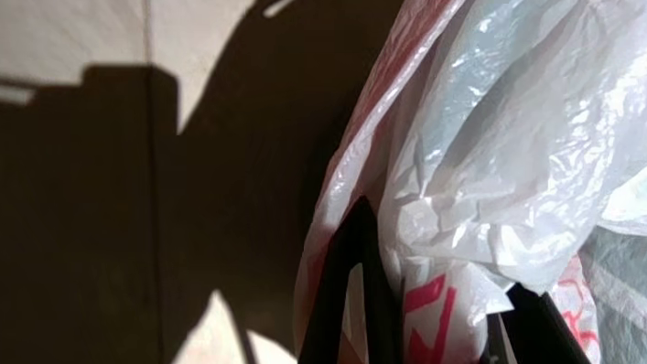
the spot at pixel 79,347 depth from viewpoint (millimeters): 375
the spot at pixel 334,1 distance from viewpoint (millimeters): 387
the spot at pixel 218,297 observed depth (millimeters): 386
